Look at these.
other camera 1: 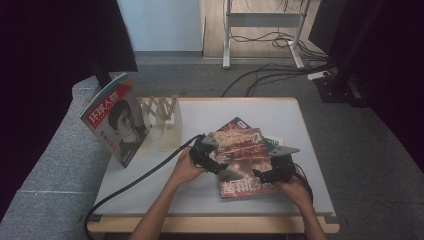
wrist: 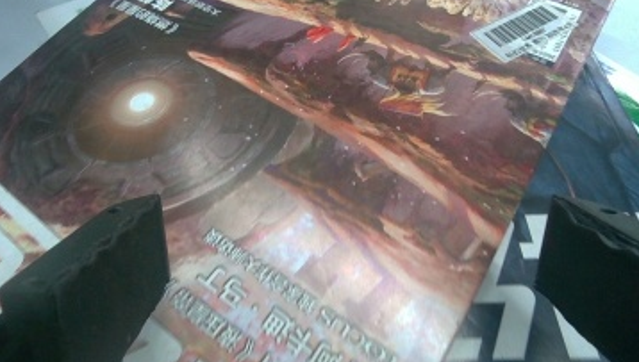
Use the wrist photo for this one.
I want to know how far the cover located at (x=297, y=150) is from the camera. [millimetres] 122 millimetres
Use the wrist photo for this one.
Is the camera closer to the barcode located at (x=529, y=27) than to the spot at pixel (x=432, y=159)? no
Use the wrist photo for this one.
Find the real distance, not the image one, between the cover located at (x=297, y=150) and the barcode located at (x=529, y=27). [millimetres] 107 millimetres
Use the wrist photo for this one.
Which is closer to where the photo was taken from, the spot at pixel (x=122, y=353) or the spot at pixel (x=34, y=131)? the spot at pixel (x=122, y=353)
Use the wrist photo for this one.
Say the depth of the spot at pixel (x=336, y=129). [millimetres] 126 millimetres
